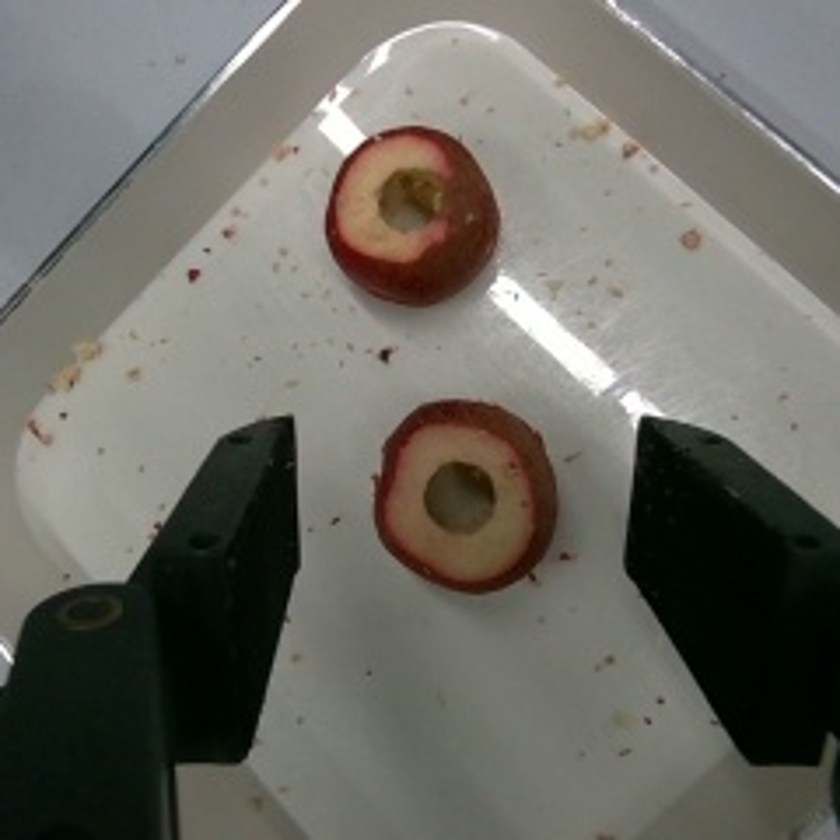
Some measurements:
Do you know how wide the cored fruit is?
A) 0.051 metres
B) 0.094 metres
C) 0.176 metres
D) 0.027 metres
D)
